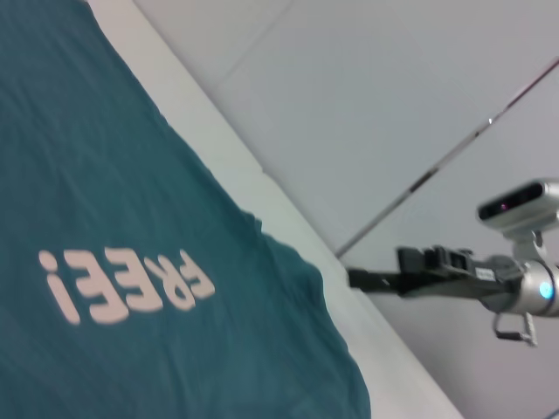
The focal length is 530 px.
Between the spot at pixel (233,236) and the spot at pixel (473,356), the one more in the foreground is the spot at pixel (233,236).
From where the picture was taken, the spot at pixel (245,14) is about 95.5 cm away.
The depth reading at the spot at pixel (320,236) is 89.0 cm.
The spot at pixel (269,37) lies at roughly 93.7 cm from the camera.
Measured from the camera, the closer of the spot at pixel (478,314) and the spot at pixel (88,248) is the spot at pixel (88,248).
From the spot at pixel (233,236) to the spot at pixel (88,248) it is 21.6 cm.
